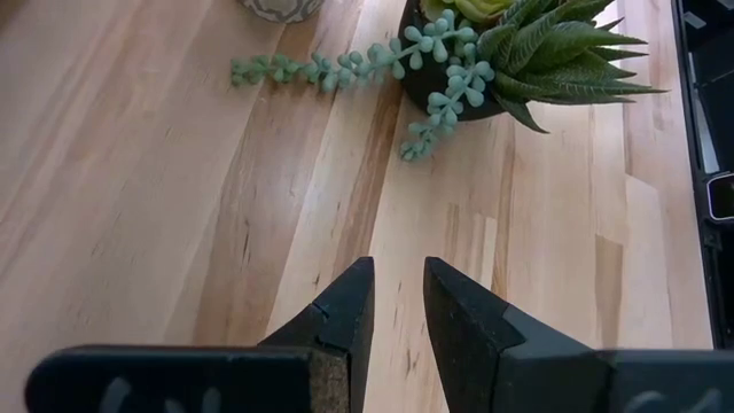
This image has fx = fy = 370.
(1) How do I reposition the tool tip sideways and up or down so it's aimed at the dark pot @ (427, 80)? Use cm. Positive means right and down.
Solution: [2.4, -5.2]
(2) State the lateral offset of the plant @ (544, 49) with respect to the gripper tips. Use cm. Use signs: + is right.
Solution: 7.4
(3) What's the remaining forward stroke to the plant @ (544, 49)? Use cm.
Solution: 9.8
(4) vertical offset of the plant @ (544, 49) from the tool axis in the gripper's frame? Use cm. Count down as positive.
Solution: -6.7
